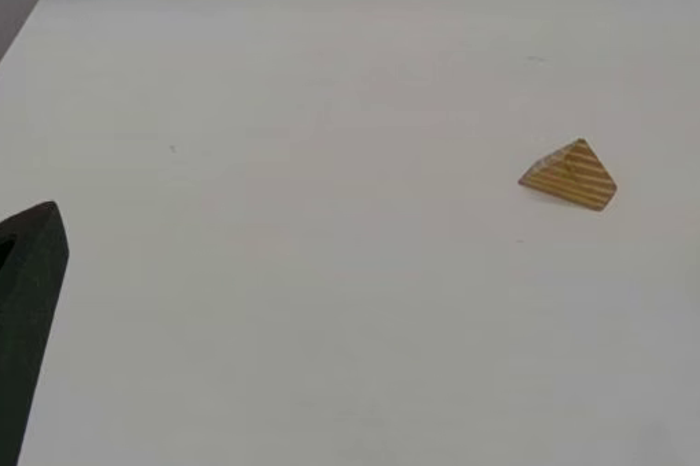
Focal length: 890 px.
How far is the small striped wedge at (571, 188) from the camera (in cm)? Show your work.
Physical span ~ 3.8 cm
Edge pixels: (546, 153), (585, 208)
Span in pixels = sqrt((585 - 546)**2 + (208 - 153)**2) = 67 px
Depth = focal length * physical span / span in pixels = 890 * 3.8 / 67 = 50.5 cm
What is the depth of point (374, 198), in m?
0.482
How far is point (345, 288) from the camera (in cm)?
42.8
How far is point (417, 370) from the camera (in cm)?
38.5
